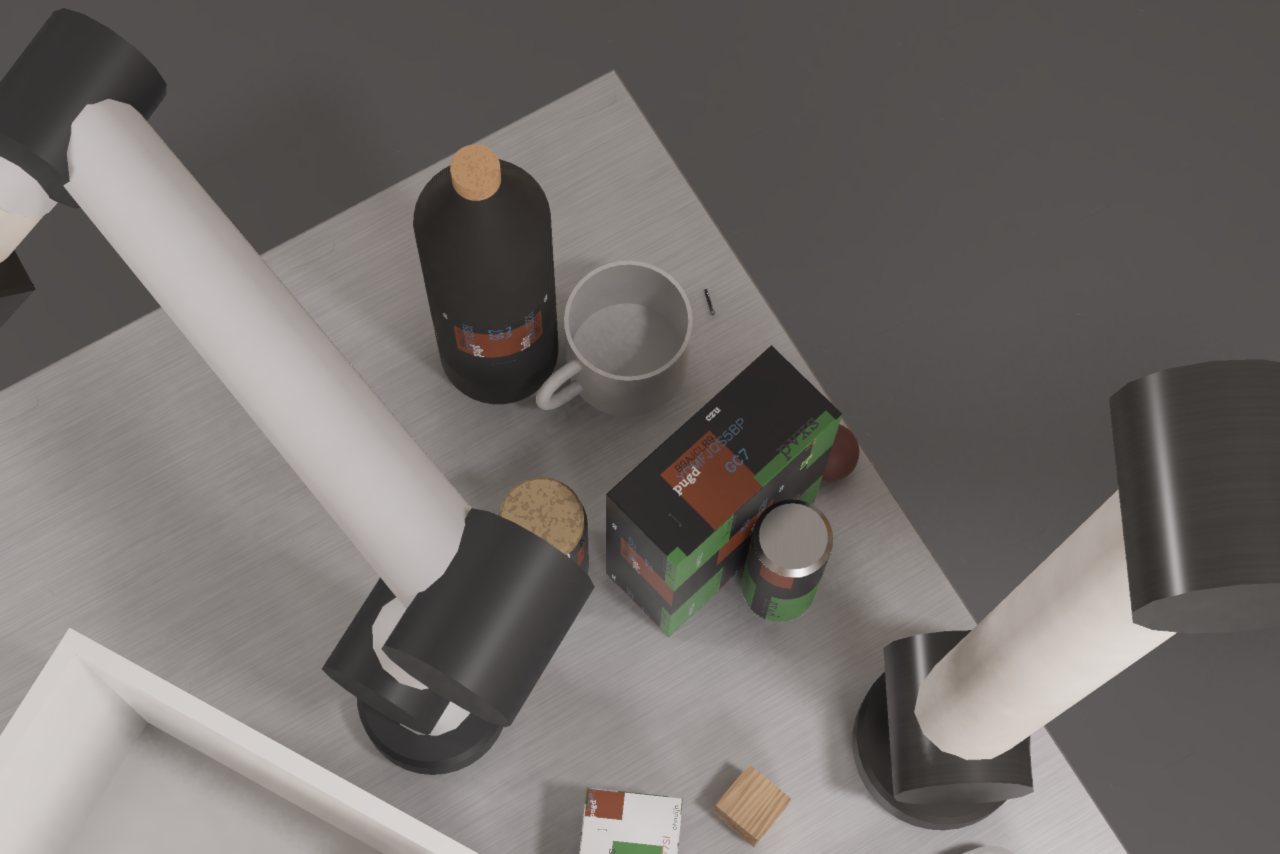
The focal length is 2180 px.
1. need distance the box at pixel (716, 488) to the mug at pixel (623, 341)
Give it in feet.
0.9 ft
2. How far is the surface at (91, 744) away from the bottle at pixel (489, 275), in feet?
1.3 ft
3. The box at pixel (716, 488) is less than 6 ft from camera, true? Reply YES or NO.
YES
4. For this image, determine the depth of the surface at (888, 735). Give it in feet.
4.9 ft
